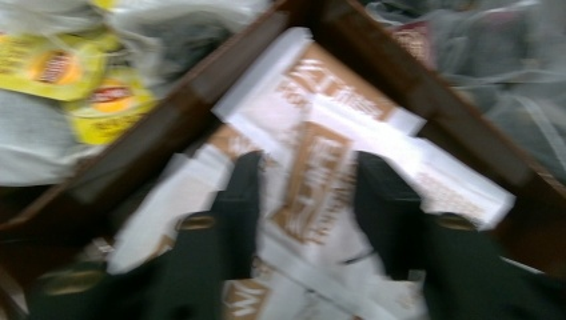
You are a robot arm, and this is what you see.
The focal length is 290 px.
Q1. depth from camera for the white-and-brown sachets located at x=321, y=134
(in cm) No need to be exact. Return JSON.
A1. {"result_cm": 11}

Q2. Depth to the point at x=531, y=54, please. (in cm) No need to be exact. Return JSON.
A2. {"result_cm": 11}

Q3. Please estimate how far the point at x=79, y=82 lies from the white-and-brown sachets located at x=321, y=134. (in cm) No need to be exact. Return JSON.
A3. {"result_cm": 9}

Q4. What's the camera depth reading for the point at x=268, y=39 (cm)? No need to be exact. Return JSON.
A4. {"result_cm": 11}

